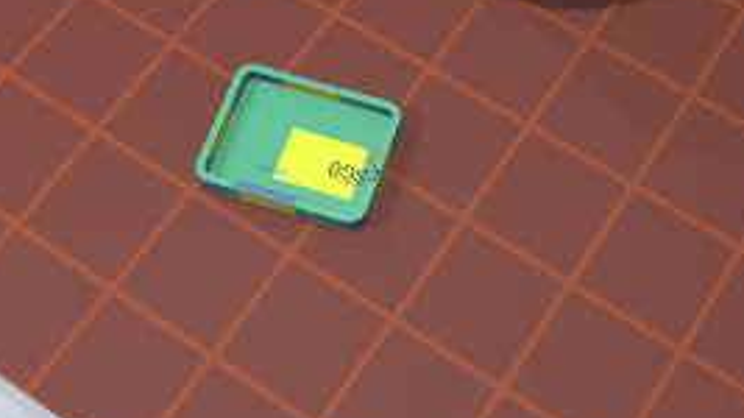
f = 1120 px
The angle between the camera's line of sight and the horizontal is 68°.
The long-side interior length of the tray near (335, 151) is 7.4 cm.
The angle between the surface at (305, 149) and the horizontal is 0°.
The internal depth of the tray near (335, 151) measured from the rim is 0.8 cm.
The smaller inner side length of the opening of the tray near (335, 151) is 5.6 cm.
